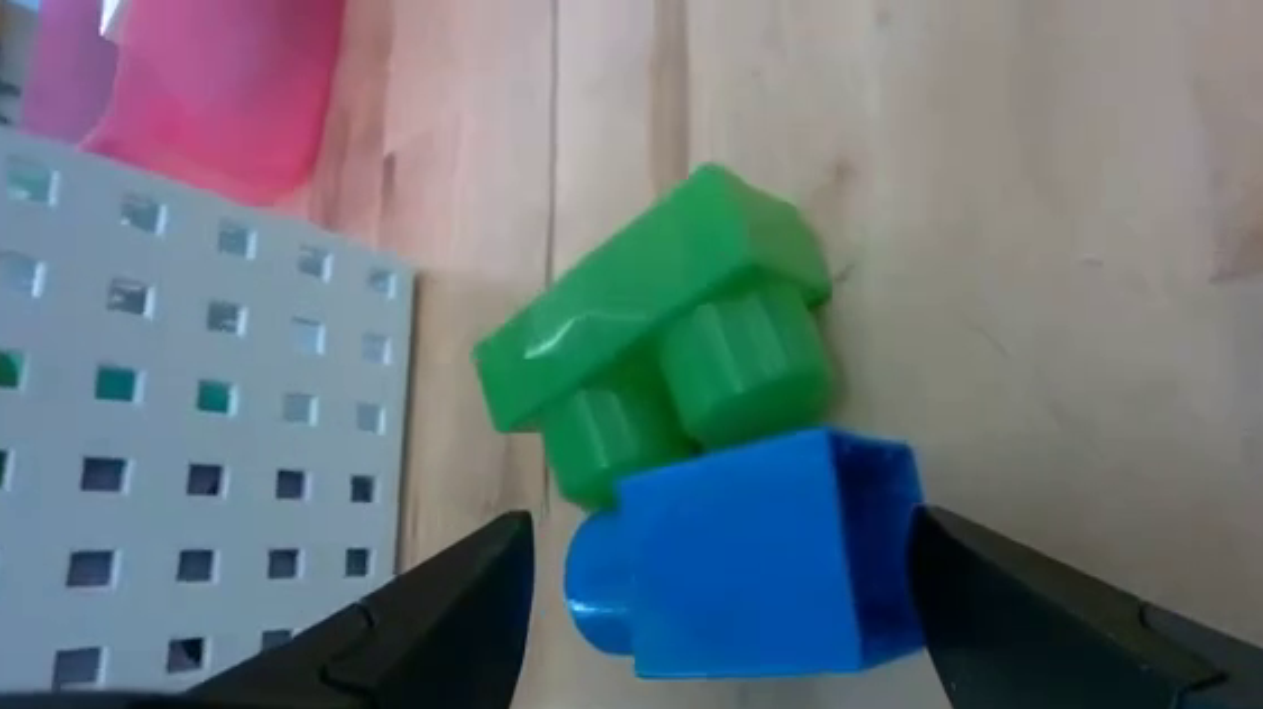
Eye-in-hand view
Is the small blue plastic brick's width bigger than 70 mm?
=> nope
